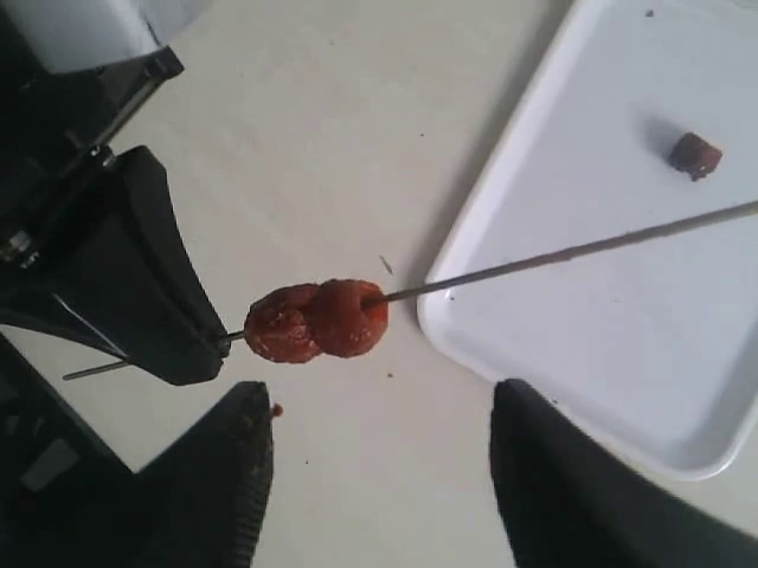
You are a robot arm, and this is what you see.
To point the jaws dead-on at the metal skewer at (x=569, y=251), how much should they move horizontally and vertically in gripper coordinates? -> Right by 11.8 centimetres, down by 4.6 centimetres.
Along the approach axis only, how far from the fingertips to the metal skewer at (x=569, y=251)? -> 23.5 centimetres.
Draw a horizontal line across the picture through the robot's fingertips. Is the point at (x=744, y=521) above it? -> No.
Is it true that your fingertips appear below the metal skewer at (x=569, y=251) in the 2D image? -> Yes.
